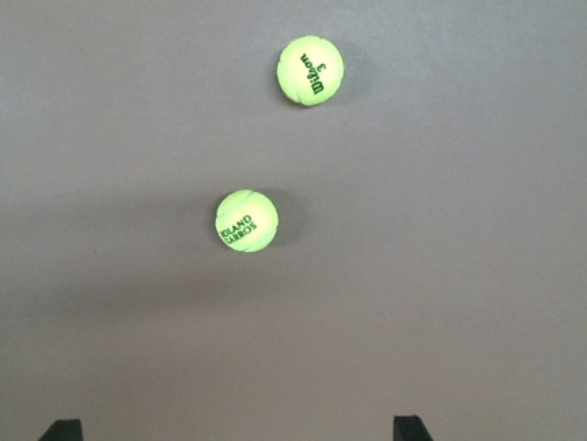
> What's the camera depth reading for the yellow felt tennis ball at (246, 221)?
56.1cm
> distance camera point (116, 172)
60.0cm
> Given 80cm, is point (386, 72) nearer the camera than that? Reply YES or NO.
YES
> How much distance separates the camera from point (521, 389)?
66.8cm
> what depth is point (136, 8) at
56.5cm
> Estimate, in the real 3D scene, the distance from point (127, 89) to the yellow felt tennis ball at (246, 221).
20.1cm
